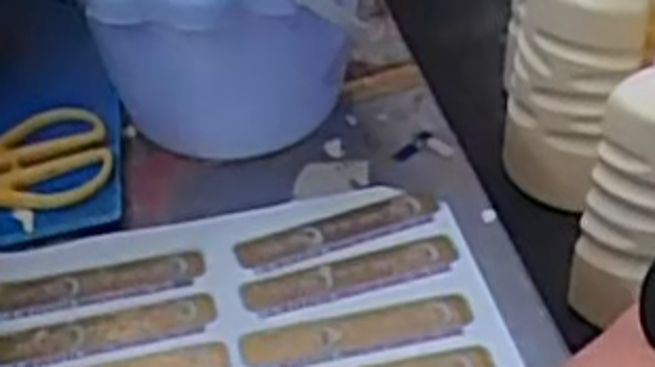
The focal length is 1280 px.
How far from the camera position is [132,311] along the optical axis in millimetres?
530

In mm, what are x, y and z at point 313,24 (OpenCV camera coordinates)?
(-6, -67, 537)

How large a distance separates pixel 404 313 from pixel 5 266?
0.17 metres

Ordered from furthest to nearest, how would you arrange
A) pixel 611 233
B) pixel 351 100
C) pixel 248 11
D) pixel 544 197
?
pixel 544 197, pixel 611 233, pixel 351 100, pixel 248 11

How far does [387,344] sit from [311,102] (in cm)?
13.9

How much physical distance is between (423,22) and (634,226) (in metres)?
0.43

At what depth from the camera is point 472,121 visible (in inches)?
43.91

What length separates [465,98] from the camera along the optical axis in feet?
3.73

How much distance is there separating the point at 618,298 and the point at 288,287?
0.38 meters

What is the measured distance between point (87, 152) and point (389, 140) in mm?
143

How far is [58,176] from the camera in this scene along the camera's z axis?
58.3 cm

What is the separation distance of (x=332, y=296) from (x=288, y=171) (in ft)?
0.28

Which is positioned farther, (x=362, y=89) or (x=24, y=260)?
(x=362, y=89)

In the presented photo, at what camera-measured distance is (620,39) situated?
879mm

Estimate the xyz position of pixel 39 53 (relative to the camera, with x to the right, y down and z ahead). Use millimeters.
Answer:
(-157, -71, 690)

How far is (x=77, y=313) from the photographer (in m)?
0.53

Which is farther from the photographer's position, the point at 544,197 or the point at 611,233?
the point at 544,197

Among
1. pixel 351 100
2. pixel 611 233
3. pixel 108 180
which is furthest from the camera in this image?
pixel 611 233

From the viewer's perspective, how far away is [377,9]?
0.70 metres

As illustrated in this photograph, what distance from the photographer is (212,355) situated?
51.2 cm

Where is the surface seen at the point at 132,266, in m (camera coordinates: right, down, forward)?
(-0.084, 0.036, 0.551)

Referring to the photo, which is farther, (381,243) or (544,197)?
(544,197)

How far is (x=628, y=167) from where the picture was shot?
2.544 feet
